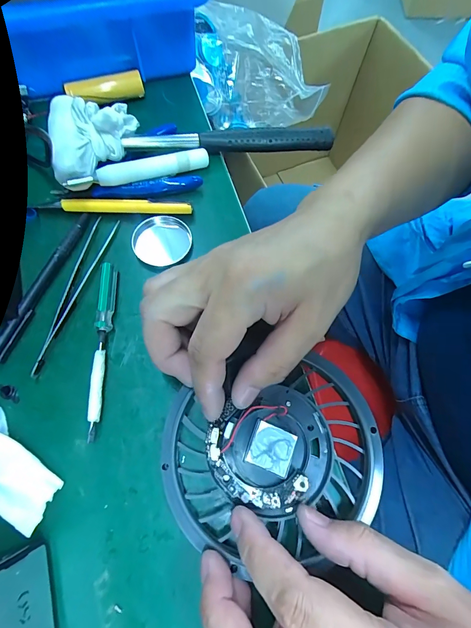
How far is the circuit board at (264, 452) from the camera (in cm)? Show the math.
Edge pixels: (259, 404), (259, 509)
Actual size across the line of sight ≈ 6.5 cm
Size in pixels = 509 − 404 = 105 px
Focal length ≈ 320 px
Depth = focal length × actual size / size in pixels = 320 × 6.5 / 105 = 19.8 cm
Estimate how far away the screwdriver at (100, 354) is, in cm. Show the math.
Edge pixels: (110, 262), (92, 441)
Actual size across the line of sight ≈ 12.9 cm
Size in pixels = √((110 − 92)² + (441 − 262)²) = 180 px
Depth = focal length × actual size / size in pixels = 320 × 12.9 / 180 = 22.9 cm
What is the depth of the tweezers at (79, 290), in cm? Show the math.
Edge pixels: (117, 221), (31, 377)
Actual size across the line of sight ≈ 13.7 cm
Size in pixels = √((117 − 31)² + (377 − 221)²) = 178 px
Depth = focal length × actual size / size in pixels = 320 × 13.7 / 178 = 24.6 cm
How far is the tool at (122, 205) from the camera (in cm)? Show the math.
Edge pixels: (32, 206), (193, 209)
Actual size across the line of sight ≈ 13.4 cm
Size in pixels = √((193 − 32)² + (209 − 206)²) = 161 px
Depth = focal length × actual size / size in pixels = 320 × 13.4 / 161 = 26.6 cm
